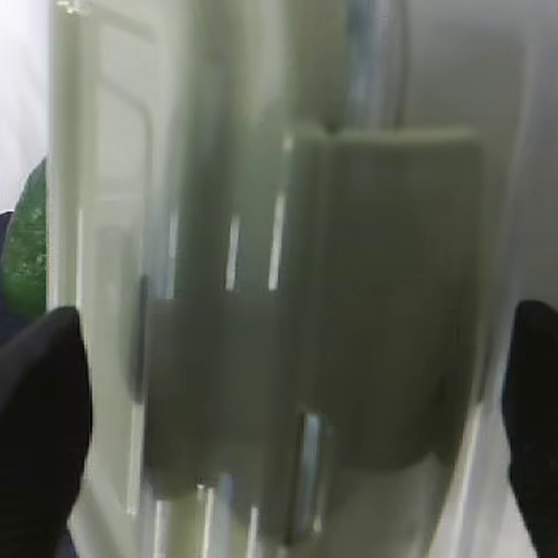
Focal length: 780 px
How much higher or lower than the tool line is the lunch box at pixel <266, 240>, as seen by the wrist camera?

In the gripper's frame, the lunch box at pixel <266, 240> sits relative to its pointing line, up or down, at 3 centimetres up.

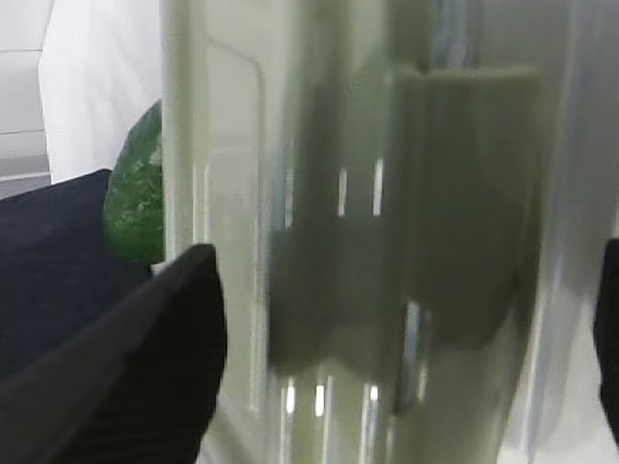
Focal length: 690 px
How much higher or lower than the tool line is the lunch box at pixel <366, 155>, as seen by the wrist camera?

In the gripper's frame, the lunch box at pixel <366, 155> sits relative to its pointing line, up or down, at 3 centimetres up.

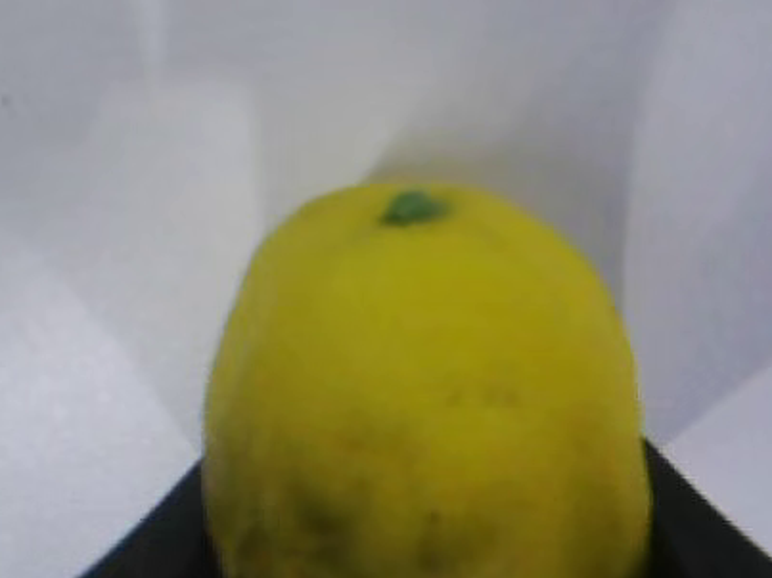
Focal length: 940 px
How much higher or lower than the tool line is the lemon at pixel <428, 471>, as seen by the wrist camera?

In the gripper's frame, the lemon at pixel <428, 471> sits relative to its pointing line, up or down, at 3 centimetres up.

